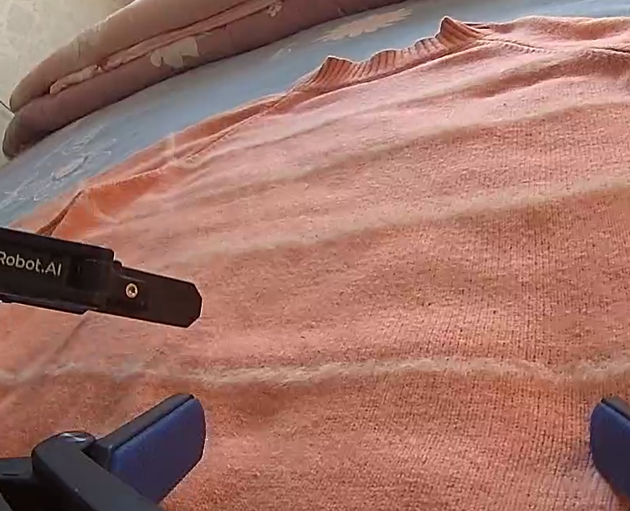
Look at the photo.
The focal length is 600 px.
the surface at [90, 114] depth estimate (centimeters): 133.3
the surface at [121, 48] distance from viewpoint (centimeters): 128.7
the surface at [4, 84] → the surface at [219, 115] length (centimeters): 191.4
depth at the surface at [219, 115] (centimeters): 60.2
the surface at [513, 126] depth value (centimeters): 29.5
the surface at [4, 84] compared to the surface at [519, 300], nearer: surface at [519, 300]
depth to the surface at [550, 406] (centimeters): 15.0
